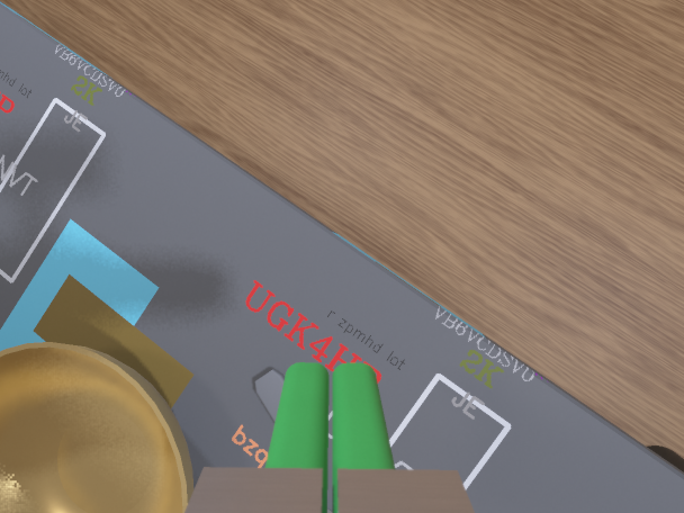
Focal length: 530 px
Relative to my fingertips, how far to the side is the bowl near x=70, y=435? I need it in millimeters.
174 mm to the left
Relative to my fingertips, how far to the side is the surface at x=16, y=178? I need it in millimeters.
224 mm to the left
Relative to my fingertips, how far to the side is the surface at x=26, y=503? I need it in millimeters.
200 mm to the left
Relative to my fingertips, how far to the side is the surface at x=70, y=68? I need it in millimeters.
184 mm to the left
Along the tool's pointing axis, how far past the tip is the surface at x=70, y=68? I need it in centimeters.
23.1 cm
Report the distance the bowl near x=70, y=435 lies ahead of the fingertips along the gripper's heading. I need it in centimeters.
17.4 cm
